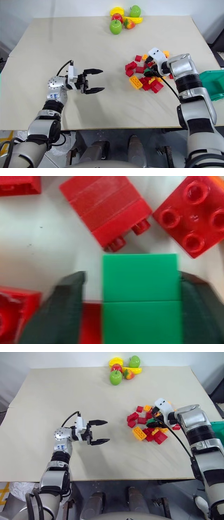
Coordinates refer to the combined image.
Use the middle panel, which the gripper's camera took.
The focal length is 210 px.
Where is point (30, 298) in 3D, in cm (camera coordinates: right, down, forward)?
(-3.6, 1.7, 9.2)

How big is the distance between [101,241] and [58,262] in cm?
3.2

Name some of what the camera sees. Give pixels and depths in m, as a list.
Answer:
- green block (142, 298): 0.091 m

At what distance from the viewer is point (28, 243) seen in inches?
4.61

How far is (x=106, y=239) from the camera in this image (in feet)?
0.327

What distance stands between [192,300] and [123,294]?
0.029 meters

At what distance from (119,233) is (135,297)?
0.032m

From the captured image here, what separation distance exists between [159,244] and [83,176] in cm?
5.6

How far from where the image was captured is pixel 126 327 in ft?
0.300

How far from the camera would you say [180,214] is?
0.100 metres

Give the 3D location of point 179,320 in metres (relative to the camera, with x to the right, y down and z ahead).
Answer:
(0.030, 0.027, 0.091)

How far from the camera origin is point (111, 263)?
3.59 inches

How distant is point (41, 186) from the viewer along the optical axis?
0.392 feet

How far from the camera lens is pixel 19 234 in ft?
0.385

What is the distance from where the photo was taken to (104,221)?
10.0cm
